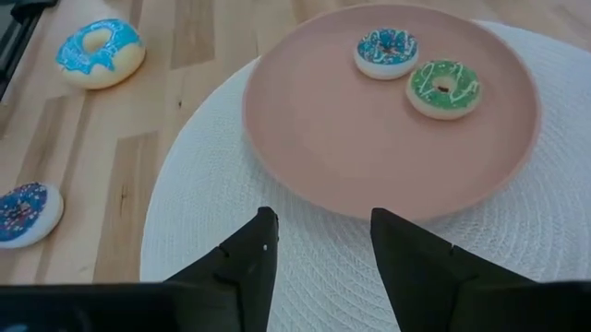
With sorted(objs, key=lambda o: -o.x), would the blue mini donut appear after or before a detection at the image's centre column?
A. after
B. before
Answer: B
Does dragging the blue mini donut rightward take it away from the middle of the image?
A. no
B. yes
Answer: B
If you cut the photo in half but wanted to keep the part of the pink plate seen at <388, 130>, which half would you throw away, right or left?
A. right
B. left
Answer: B
